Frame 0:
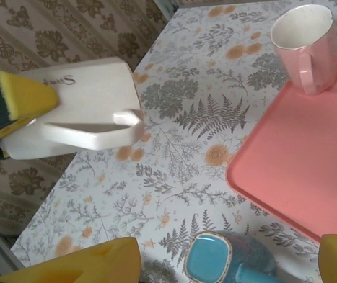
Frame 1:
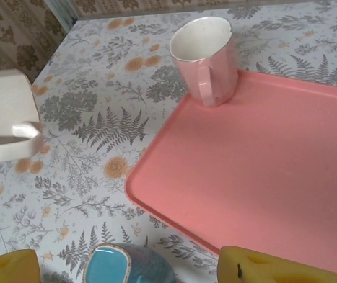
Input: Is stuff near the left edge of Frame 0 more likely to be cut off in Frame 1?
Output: yes
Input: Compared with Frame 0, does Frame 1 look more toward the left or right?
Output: right
